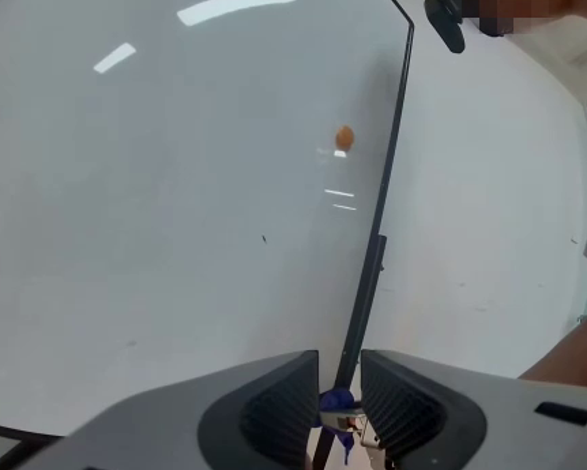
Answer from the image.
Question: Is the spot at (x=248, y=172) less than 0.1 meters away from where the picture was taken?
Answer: nope

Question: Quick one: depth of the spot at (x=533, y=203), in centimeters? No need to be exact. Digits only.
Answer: 51

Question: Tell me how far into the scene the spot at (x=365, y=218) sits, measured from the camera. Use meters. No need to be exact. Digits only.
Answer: 0.33

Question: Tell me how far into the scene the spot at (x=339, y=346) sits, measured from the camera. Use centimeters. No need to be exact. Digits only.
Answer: 34

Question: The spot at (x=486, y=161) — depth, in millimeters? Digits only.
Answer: 554

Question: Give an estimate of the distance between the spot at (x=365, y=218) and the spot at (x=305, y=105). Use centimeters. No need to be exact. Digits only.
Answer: 20

